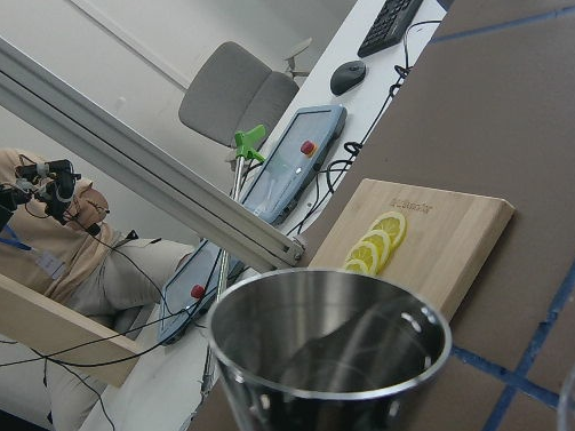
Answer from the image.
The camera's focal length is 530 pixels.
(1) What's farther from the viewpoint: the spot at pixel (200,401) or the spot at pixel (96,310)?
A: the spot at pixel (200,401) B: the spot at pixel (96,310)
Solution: B
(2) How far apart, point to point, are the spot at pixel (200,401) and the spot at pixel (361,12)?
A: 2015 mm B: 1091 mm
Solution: B
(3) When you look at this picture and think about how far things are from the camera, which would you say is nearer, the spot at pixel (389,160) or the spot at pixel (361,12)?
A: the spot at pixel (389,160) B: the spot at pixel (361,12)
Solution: A
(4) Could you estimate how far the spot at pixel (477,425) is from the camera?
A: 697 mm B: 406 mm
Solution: B
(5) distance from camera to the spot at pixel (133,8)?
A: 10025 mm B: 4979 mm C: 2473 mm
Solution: C
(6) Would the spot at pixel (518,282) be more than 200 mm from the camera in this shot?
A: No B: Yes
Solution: B
